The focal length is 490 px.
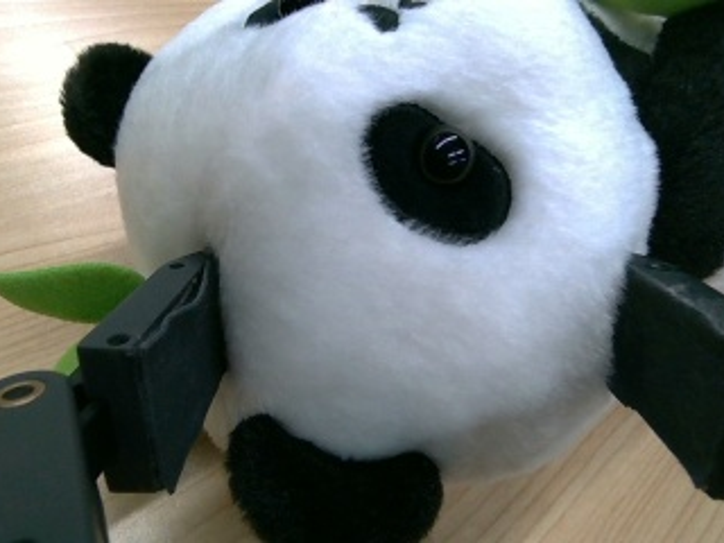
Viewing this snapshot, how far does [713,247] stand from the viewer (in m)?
0.098

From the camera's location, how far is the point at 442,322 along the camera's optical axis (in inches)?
3.33

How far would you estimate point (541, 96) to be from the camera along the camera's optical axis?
0.087m

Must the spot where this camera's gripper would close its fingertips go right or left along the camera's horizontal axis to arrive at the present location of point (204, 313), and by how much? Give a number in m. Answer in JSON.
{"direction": "left", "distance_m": 0.035}

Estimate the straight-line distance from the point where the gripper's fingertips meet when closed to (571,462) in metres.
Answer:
0.094

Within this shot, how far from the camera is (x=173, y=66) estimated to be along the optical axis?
99 millimetres

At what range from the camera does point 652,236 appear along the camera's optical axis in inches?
3.87

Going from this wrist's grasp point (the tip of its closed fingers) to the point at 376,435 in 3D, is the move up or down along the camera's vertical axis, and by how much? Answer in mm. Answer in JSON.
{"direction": "down", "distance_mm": 28}

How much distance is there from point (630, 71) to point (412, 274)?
0.192 feet

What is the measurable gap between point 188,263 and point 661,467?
0.167 meters

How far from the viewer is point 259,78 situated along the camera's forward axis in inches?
3.59

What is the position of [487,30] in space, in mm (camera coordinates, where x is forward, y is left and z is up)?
(86, -22, 42)

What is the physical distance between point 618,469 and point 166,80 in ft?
0.565

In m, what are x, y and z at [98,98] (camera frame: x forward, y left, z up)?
(0.124, 0.067, 0.044)

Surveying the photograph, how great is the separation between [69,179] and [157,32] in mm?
119

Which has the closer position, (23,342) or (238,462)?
(238,462)

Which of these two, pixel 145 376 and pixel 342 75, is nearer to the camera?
pixel 145 376

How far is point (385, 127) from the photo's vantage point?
0.281 feet

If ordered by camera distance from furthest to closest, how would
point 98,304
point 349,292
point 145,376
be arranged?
point 98,304 → point 349,292 → point 145,376

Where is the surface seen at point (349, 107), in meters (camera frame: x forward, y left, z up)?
(0.085, 0.002, 0.029)

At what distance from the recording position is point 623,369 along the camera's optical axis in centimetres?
8.2

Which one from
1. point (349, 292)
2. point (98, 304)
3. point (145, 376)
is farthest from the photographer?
point (98, 304)

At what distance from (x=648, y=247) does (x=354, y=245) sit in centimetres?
6.0

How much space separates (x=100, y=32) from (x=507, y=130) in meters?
0.242

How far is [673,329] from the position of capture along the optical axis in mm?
70

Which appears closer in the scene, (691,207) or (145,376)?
(145,376)

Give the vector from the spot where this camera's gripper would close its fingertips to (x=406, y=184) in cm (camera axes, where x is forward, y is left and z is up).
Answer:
(-2.5, 0.2, 1.7)
